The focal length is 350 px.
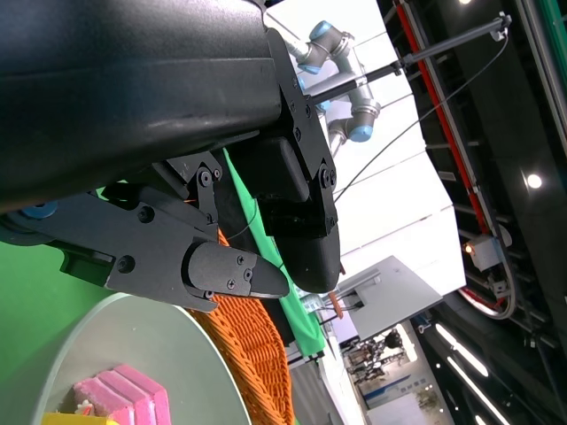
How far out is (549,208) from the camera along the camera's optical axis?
3.51m

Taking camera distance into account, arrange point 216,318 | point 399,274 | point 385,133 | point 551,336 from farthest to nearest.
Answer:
point 551,336 → point 385,133 → point 399,274 → point 216,318

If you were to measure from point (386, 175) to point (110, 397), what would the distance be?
6.103 feet

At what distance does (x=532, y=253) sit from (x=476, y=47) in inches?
102.82

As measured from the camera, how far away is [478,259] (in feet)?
15.58

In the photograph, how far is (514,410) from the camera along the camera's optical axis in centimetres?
515.7

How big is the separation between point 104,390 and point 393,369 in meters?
5.87

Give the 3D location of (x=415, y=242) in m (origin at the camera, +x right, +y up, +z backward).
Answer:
(0.756, -0.172, -2.080)

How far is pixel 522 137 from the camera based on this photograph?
10.837 ft

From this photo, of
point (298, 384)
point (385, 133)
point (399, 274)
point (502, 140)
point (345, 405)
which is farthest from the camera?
point (502, 140)

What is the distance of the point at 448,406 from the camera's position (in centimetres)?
534.6

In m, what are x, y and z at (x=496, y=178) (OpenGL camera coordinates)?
(2.518, 0.428, -4.168)

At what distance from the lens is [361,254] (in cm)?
205.2

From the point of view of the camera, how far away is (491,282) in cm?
498.3

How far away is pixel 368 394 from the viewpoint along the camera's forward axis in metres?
5.38

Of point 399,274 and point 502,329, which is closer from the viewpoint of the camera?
point 399,274

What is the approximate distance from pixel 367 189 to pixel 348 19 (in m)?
0.85

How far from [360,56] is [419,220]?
3.227 ft

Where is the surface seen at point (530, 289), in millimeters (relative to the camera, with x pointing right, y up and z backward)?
(3266, -1037, -4635)

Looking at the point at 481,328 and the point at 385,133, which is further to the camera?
the point at 481,328

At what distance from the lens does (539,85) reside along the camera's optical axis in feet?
9.15

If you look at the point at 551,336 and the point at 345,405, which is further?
the point at 551,336

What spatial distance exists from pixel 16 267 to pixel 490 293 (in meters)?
6.27
